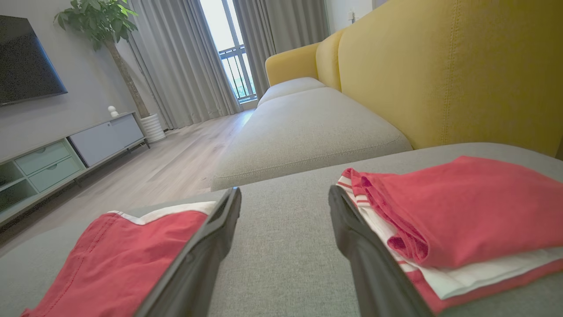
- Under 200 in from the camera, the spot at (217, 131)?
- yep
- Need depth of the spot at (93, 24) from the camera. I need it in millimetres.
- 2367 mm
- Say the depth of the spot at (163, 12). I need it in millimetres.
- 3036 mm
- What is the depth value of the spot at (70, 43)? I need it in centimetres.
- 230.1 cm
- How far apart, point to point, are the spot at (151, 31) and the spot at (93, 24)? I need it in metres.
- 0.897 m
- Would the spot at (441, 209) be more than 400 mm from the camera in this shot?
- nope
